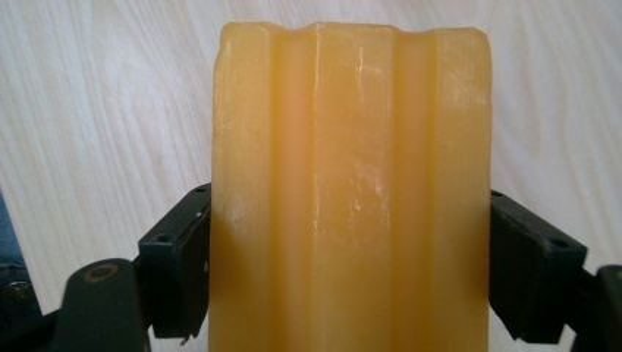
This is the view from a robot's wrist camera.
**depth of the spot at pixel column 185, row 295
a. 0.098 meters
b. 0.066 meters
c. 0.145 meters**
b

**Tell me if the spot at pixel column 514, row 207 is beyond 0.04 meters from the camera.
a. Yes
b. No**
a

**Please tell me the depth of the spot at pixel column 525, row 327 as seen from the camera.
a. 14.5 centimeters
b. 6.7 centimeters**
b

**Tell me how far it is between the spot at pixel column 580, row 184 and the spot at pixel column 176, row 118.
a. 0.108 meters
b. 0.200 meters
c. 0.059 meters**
b

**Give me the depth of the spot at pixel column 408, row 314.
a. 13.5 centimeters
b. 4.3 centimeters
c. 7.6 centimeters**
c

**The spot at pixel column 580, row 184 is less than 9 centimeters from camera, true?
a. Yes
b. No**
b

